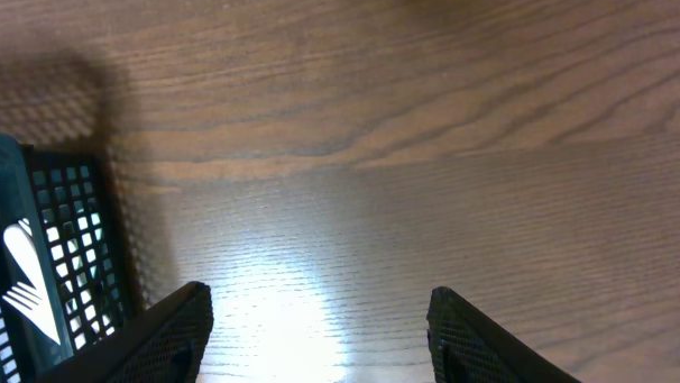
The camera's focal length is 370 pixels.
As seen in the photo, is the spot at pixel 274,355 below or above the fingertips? below
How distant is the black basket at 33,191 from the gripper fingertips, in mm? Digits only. 210
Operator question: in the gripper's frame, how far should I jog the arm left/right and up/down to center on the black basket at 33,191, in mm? 170 left; 25 down
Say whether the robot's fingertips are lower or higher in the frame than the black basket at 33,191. lower
